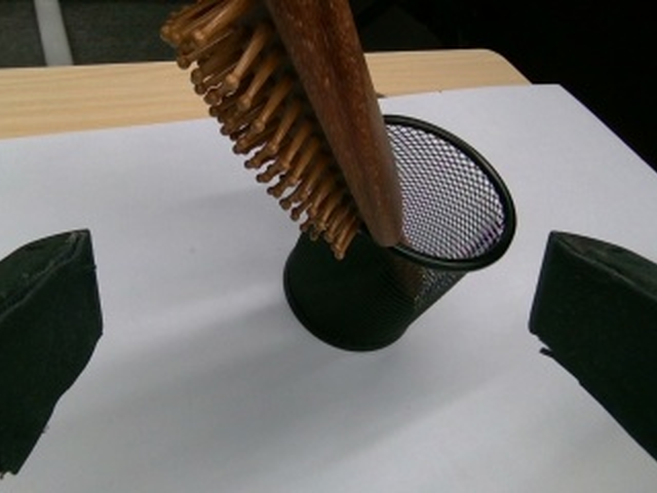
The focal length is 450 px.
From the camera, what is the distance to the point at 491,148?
16.26 inches

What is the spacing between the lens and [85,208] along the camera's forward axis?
25.0 cm

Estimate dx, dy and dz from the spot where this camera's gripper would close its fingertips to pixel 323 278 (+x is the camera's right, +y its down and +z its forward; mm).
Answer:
(-3, 14, 120)

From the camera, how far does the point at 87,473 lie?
0.180 meters

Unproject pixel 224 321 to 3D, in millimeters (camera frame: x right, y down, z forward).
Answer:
(-57, 41, 240)

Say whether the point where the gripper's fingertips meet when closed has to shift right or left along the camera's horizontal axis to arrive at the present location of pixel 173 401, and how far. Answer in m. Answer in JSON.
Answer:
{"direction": "left", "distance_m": 0.074}

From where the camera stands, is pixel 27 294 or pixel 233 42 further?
pixel 233 42

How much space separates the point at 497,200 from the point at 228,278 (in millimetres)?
148

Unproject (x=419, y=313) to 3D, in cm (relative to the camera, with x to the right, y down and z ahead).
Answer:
(4.7, 3.5, 23.9)

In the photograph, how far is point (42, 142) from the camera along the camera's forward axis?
26.7 cm

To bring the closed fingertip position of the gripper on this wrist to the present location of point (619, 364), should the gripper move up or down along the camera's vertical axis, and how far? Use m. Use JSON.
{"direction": "down", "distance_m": 0.017}

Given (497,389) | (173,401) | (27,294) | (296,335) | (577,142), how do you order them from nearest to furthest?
(27,294) < (173,401) < (296,335) < (497,389) < (577,142)

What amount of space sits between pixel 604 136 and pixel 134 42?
1.332 metres

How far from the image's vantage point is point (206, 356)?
0.740ft

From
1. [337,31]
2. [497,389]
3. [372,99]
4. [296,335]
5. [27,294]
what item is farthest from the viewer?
[497,389]

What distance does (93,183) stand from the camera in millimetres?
262

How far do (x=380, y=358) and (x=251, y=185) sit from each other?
140 millimetres

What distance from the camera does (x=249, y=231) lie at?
0.280 meters

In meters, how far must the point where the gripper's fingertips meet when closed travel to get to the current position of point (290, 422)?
0.140

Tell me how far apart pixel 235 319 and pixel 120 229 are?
0.285ft

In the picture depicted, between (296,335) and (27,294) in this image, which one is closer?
(27,294)

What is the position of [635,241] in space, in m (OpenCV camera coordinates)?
(0.259, -0.004, 0.402)

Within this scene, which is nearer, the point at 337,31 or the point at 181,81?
the point at 337,31

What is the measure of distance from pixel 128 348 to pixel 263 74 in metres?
0.174

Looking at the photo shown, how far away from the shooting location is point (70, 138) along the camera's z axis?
0.904ft

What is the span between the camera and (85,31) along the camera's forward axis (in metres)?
1.287

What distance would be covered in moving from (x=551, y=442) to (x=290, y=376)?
0.155 meters
